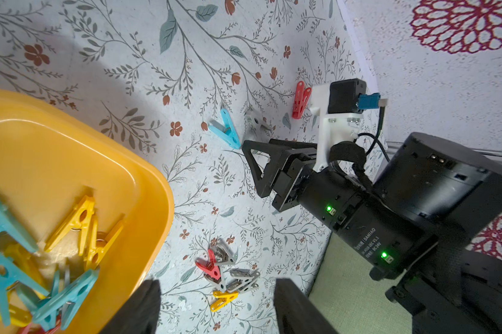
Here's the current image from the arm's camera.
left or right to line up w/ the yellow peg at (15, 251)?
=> Left
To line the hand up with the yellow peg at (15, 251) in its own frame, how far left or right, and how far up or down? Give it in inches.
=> 6.8 inches to the left, then 1.7 inches down
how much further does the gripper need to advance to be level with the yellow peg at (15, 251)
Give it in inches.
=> 2.5 inches
